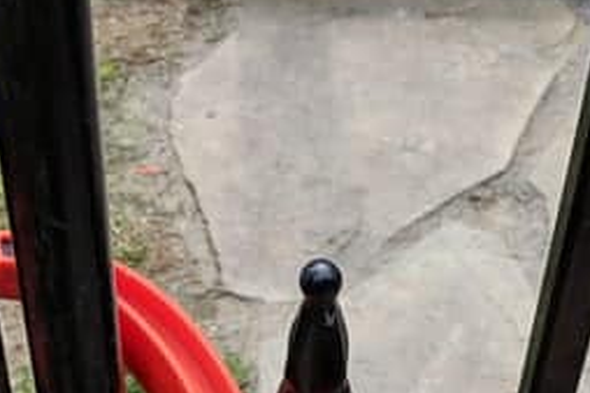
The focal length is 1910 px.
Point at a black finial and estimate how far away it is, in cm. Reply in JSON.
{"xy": [317, 359], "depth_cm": 69.5}
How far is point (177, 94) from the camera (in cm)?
222.2
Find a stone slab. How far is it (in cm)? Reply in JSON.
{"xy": [354, 115], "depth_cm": 224.9}
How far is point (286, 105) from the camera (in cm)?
224.8
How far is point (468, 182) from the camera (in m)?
2.138
